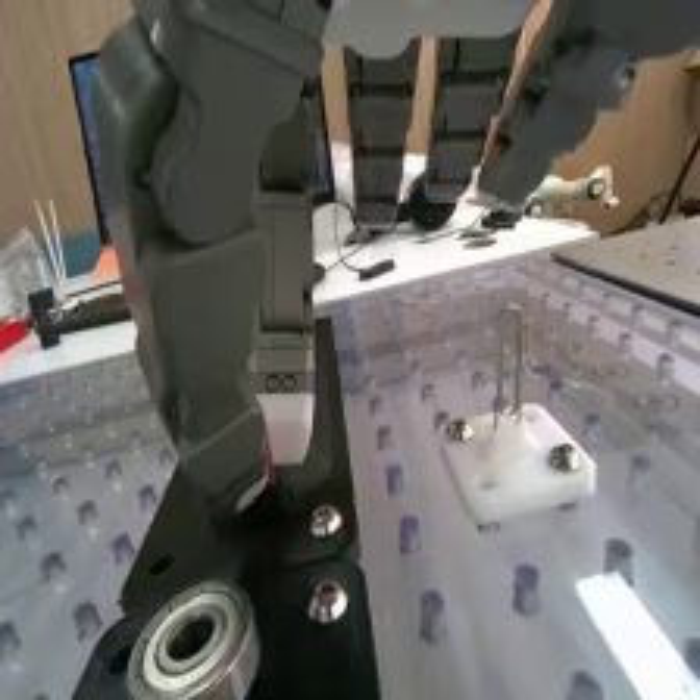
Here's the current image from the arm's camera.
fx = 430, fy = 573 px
The black plate at pixel (x=335, y=601) is how far from the camera? Answer in a sentence.
Answer: From the lens, the black plate at pixel (x=335, y=601) is about 4.1in away.
What's the depth of pixel (x=492, y=407) in this frame? Answer in a sentence.
Answer: From where the picture was taken, pixel (x=492, y=407) is about 7.1in away.
Camera distance of pixel (x=67, y=317)? Answer in a sentence.
Answer: The range from the camera to pixel (x=67, y=317) is 33.5in.
